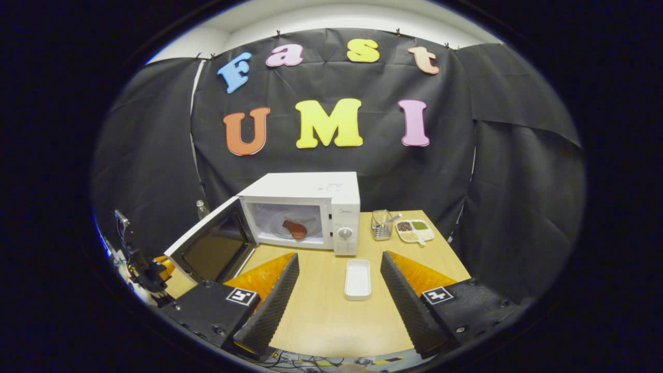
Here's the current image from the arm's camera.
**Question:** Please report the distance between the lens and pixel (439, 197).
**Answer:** The depth is 88.6 cm.

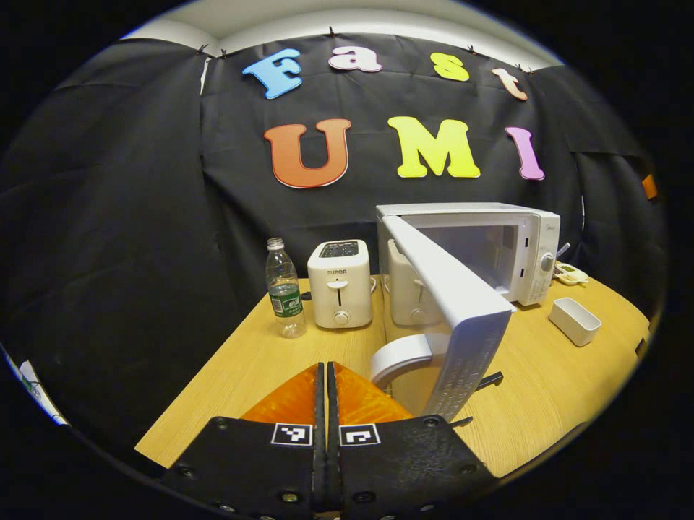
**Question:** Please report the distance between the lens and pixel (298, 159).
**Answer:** The depth is 70.8 cm.

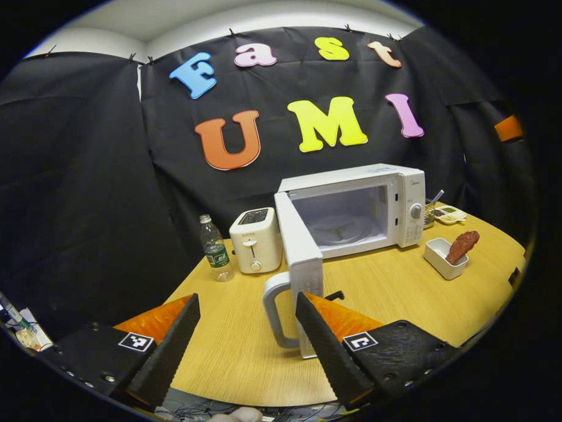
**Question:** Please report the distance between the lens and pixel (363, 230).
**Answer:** The depth is 57.4 cm.

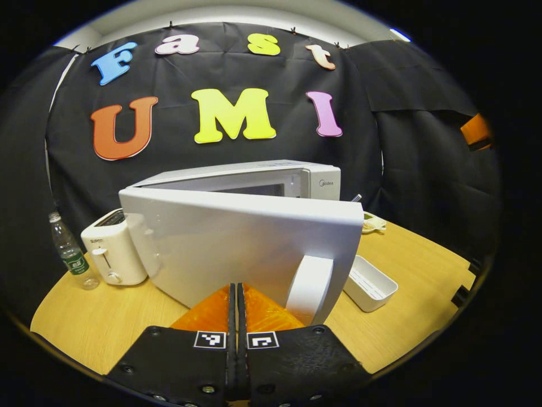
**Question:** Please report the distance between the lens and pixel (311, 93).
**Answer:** The depth is 73.1 cm.

